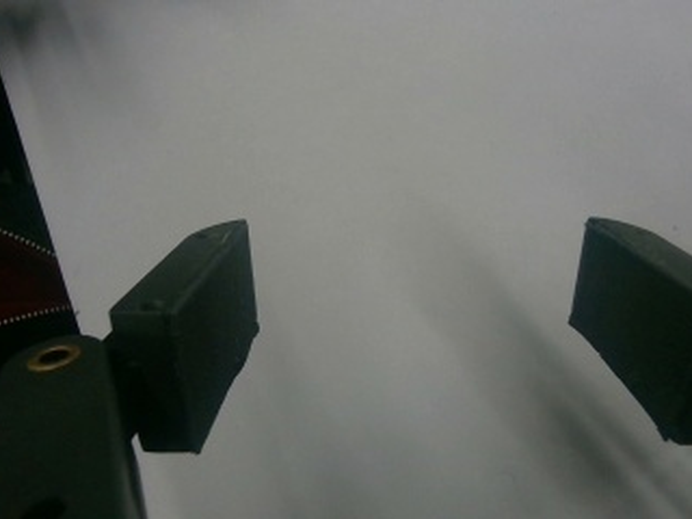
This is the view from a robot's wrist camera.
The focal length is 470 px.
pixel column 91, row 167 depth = 24 cm
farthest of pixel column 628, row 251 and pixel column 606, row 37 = pixel column 606, row 37
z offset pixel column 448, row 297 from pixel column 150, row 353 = 8 cm
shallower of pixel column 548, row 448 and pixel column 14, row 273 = pixel column 548, row 448
